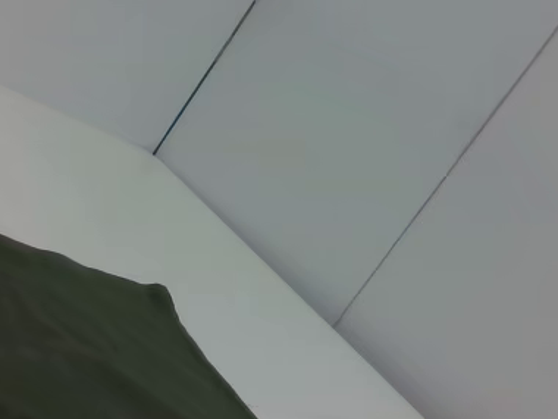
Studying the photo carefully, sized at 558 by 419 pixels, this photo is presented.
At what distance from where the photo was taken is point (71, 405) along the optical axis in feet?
1.62

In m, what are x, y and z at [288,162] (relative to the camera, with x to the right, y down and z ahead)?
(0.013, -0.062, 1.190)

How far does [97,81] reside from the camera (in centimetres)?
117.0

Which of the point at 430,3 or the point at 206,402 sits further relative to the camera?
the point at 430,3

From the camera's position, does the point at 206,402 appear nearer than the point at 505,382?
Yes

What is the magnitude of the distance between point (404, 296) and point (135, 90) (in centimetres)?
46.1

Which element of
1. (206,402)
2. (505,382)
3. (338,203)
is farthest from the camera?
(338,203)

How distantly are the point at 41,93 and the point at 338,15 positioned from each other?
401 millimetres

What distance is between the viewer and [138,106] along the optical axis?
48.91 inches

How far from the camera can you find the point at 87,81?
3.801 ft

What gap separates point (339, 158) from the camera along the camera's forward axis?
115.1 centimetres

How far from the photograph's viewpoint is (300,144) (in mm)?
1186

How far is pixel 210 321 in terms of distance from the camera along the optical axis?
2.621ft

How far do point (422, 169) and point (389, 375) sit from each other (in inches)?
9.67

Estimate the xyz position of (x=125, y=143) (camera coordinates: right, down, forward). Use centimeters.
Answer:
(-21.5, -9.3, 124.5)

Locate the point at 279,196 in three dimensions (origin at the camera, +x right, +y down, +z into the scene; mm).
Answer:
(1, -18, 1187)

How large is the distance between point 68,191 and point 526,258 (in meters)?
0.49

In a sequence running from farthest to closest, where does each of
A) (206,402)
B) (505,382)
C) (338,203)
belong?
(338,203), (505,382), (206,402)

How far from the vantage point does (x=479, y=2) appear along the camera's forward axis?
1.09 meters

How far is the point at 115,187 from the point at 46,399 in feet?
1.74

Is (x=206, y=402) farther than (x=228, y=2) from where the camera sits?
No

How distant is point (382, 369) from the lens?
1059mm

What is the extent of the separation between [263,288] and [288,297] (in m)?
0.05
